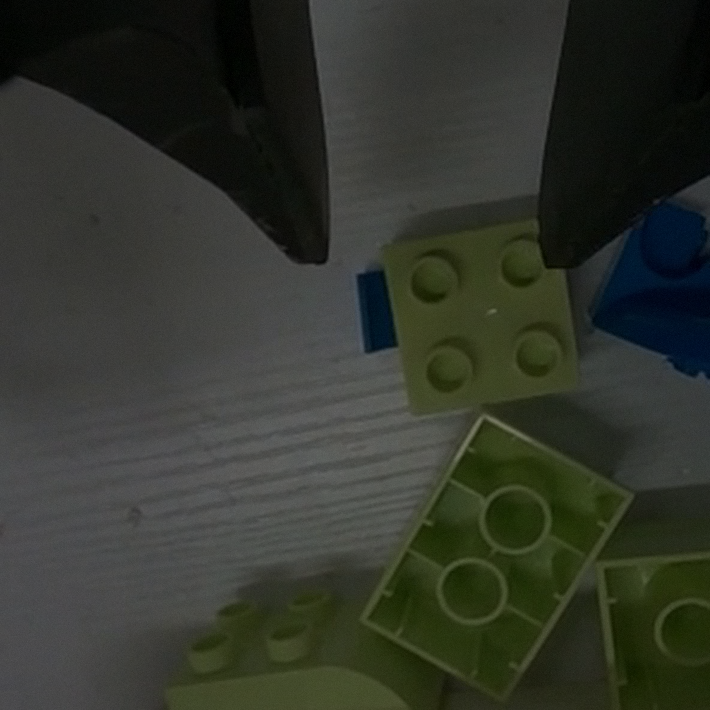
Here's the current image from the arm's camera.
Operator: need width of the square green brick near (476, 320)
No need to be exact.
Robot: Approximately 3 cm.
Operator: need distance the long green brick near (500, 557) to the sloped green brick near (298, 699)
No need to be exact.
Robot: Looks like 5 cm.
